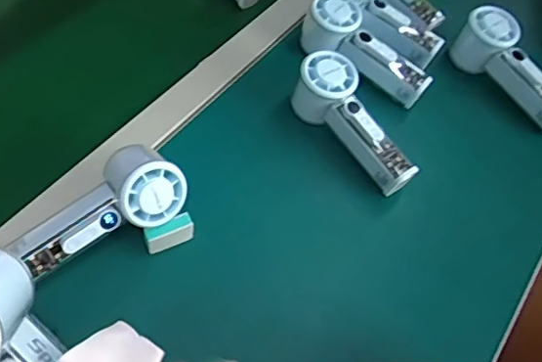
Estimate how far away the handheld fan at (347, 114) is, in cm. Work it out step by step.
Edges: (301, 63), (413, 176)
Physical size ≈ 16.1 cm
Apparent size = sqrt((413 - 301)^2 + (176 - 63)^2) = 159 px
Focal length ≈ 550 px
Distance from the camera = focal length * physical size / apparent size = 550 * 16.1 / 159 = 55.7 cm
